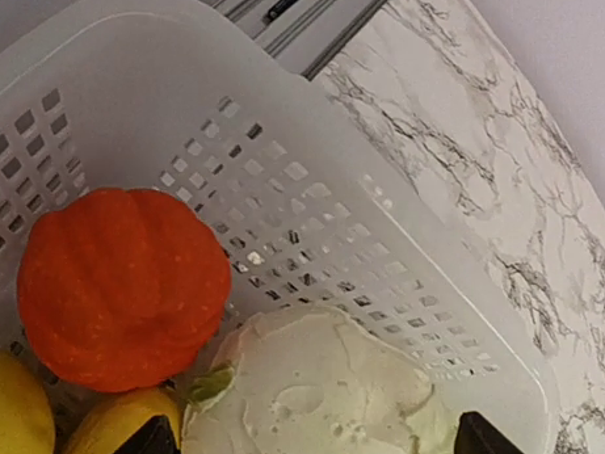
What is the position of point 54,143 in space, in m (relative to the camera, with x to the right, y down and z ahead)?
(-0.082, -0.027, 0.129)

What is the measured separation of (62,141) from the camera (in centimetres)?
13.2

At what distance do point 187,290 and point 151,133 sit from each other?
62 millimetres

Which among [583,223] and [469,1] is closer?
[469,1]

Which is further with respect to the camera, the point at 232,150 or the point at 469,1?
the point at 469,1

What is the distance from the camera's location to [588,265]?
1.407ft

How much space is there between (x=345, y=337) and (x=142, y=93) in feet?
0.380

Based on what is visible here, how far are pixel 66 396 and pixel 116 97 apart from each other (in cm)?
13.2

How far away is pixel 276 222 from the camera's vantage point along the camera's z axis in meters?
0.173

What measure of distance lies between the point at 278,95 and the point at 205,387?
0.108 meters

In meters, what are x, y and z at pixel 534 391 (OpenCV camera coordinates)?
(0.108, 0.078, 0.178)

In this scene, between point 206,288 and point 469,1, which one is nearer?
point 206,288

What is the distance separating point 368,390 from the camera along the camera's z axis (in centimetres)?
15.9

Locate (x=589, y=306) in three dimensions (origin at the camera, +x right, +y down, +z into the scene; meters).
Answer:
(0.321, 0.092, 0.420)

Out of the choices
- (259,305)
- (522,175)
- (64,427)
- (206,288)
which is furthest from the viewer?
(522,175)

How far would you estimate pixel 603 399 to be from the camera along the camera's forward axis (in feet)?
1.395

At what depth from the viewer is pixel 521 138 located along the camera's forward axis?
1.260 feet

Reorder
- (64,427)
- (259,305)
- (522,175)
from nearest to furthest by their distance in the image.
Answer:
(64,427) → (259,305) → (522,175)

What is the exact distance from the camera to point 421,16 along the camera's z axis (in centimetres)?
33.5

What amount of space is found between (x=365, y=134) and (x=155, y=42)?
0.595 ft

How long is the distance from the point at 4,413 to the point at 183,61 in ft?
0.445

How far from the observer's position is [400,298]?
173 mm

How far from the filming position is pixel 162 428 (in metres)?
0.089
